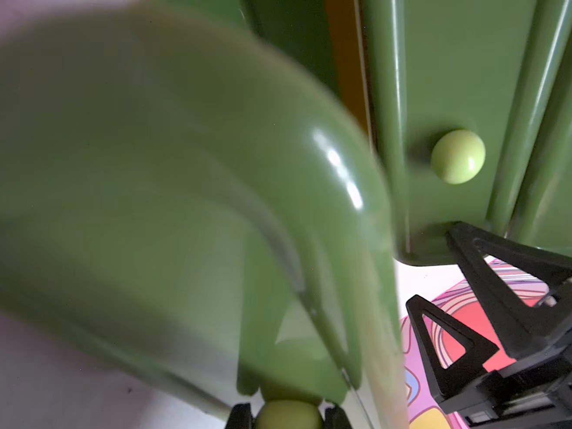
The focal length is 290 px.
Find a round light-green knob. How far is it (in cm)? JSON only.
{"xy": [457, 157], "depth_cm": 13.5}
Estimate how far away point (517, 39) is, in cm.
11.0
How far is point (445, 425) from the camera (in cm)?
60.5
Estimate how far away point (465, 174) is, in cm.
14.0
